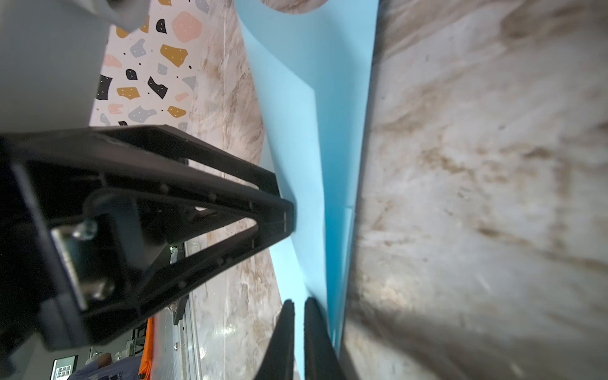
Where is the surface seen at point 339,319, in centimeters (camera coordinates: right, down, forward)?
(1.5, 4.8, 8.4)

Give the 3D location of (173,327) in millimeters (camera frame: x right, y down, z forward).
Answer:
(-219, 225, 368)

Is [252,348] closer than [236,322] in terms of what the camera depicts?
Yes

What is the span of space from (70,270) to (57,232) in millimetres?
12

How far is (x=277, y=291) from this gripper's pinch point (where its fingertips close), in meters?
0.034

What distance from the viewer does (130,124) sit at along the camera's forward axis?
1.717 ft

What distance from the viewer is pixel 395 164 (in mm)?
74

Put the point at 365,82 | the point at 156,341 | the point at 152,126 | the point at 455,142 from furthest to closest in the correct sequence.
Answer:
the point at 156,341 → the point at 152,126 → the point at 365,82 → the point at 455,142

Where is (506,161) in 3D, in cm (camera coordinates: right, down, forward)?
(5.0, -0.6, 5.1)

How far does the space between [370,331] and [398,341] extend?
0.010m

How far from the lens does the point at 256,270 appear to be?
14.9 centimetres

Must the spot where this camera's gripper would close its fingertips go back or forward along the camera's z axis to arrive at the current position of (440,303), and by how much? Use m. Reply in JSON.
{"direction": "back", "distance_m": 0.035}

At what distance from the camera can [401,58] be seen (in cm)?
7.6

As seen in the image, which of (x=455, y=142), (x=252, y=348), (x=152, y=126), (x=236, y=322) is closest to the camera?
(x=455, y=142)

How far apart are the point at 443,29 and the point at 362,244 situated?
7.1 cm

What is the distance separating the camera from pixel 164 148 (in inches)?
4.51

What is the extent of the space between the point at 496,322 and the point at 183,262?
0.332ft

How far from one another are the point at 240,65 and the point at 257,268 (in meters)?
0.195

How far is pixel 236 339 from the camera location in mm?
164

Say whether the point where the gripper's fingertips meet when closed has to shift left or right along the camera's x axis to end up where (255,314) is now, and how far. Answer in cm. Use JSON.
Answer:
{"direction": "left", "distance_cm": 3.0}

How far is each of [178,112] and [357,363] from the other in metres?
0.632

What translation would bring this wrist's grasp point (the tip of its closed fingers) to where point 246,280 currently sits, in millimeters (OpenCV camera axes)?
(-40, 15, 67)

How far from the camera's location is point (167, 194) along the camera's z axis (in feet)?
0.235

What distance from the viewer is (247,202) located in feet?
0.279

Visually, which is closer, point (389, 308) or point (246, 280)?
point (389, 308)

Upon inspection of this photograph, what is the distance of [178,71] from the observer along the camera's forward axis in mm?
515
